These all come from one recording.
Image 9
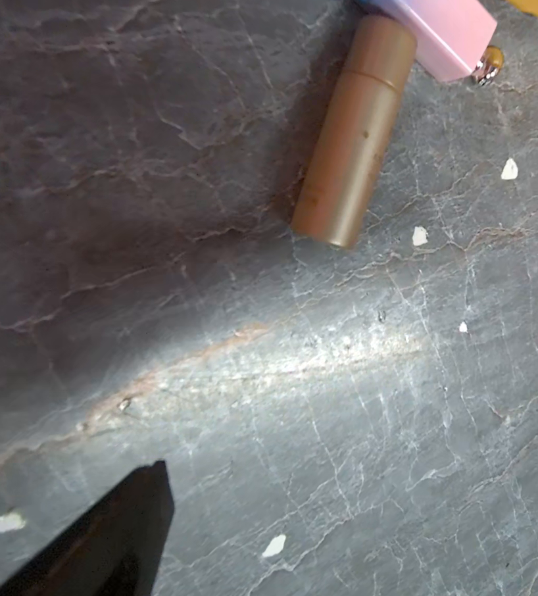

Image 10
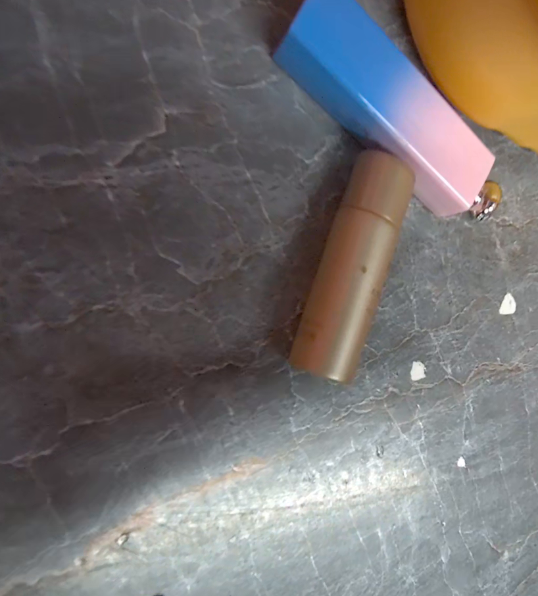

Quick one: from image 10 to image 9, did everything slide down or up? Up.
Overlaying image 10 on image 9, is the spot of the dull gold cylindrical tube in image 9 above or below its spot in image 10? Above.
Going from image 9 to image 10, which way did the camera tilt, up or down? Up.
